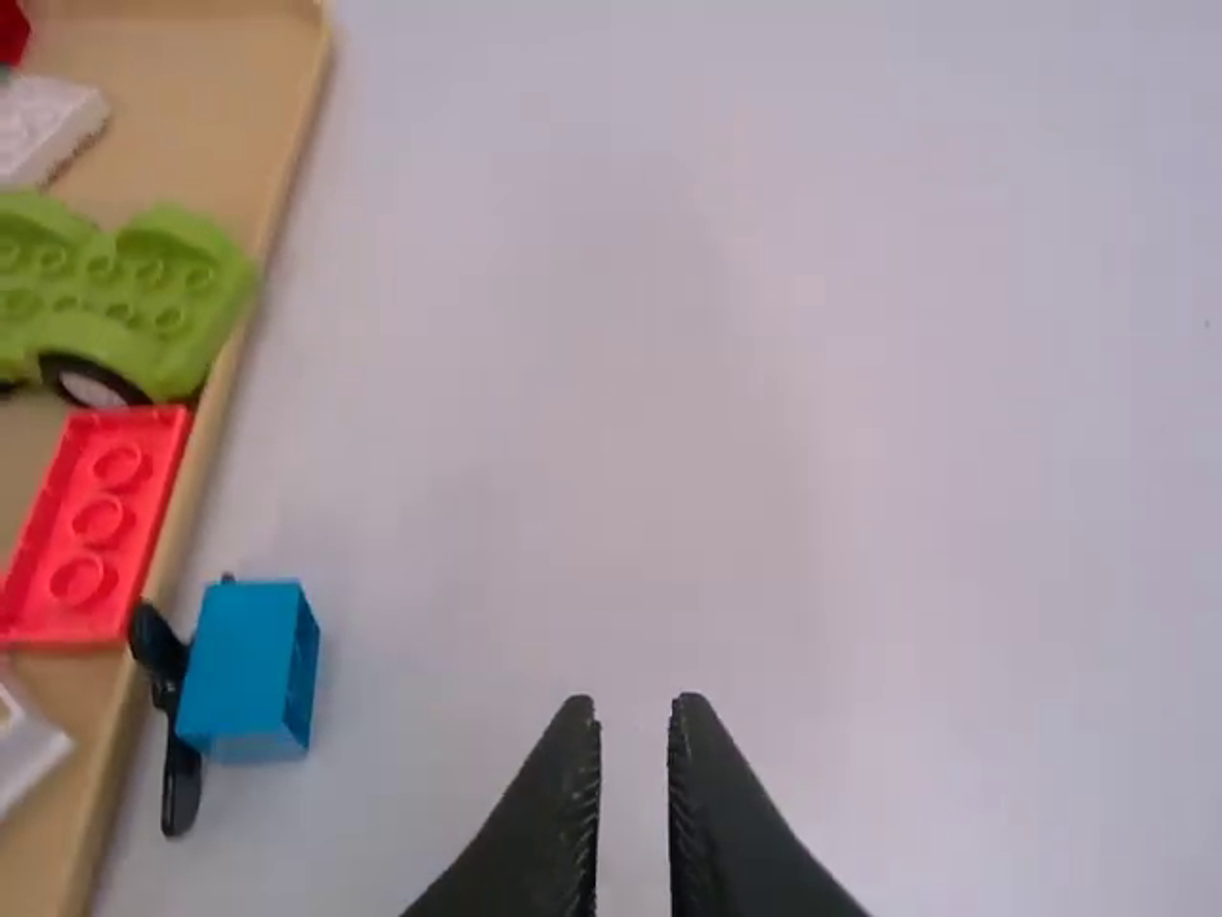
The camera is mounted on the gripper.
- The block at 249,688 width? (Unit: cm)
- 2.6cm
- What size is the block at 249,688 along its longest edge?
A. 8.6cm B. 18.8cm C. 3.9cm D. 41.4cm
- C. 3.9cm
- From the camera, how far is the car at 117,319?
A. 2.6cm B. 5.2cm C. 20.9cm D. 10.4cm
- C. 20.9cm
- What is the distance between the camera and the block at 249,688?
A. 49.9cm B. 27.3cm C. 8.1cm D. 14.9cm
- D. 14.9cm
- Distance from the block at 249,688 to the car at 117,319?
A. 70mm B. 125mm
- B. 125mm
